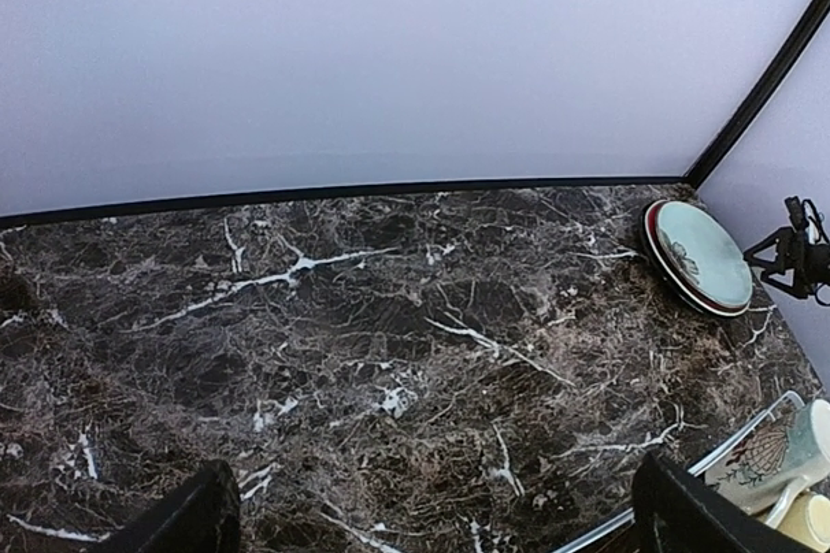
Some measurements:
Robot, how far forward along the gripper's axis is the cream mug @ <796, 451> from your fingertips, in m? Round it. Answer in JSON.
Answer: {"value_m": 0.14}
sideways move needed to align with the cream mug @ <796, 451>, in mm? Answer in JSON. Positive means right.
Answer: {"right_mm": 328}
